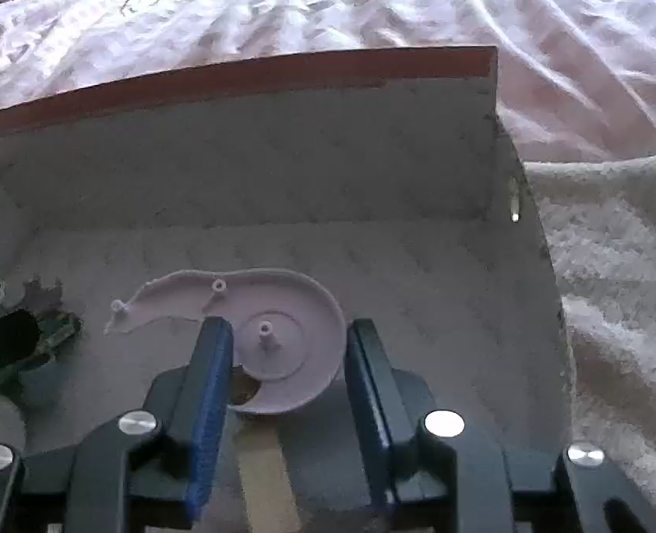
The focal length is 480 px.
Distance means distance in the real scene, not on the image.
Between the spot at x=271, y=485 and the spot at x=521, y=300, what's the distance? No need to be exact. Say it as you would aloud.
Four inches.
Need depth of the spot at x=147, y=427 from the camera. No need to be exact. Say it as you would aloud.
Three inches.
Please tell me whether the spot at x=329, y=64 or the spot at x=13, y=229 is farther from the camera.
The spot at x=13, y=229.
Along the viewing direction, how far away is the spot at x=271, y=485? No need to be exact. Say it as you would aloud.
Four inches.
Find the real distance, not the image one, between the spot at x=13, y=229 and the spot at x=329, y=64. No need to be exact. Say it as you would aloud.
Nine inches.
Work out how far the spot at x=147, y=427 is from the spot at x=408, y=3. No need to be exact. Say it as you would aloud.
Sixteen inches.
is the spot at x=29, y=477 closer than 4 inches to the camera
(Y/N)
Y.
